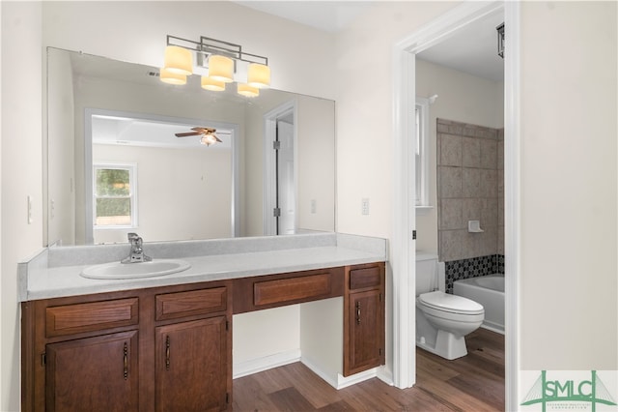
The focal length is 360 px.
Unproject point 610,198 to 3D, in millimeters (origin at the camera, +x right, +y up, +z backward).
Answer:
(1079, 26, -1290)

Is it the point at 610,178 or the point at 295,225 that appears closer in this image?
the point at 610,178

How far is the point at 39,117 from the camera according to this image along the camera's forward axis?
1.71 metres

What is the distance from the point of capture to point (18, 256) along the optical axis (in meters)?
1.29

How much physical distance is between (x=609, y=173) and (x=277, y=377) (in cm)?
207

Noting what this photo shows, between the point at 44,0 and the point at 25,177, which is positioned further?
the point at 44,0

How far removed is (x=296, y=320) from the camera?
103 inches

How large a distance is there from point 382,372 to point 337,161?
1.48m

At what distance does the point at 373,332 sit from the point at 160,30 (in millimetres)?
2205

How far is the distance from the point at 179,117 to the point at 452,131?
2.48 m

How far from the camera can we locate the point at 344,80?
2.65 meters

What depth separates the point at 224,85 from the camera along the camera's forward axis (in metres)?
2.31

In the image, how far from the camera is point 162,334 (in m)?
1.58

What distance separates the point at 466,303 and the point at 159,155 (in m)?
2.33

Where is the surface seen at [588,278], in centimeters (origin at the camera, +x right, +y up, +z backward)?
(105, -27, -135)

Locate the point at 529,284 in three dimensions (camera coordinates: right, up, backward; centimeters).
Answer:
(94, -33, -153)

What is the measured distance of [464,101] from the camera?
3.52 m

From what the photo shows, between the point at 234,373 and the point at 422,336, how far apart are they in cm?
150

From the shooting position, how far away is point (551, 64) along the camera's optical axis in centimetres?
144

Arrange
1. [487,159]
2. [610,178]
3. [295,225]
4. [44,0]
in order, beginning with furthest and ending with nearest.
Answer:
1. [487,159]
2. [295,225]
3. [44,0]
4. [610,178]

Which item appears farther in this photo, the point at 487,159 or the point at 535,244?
the point at 487,159

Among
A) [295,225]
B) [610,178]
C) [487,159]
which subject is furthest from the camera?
[487,159]

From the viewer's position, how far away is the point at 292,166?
2.62 metres
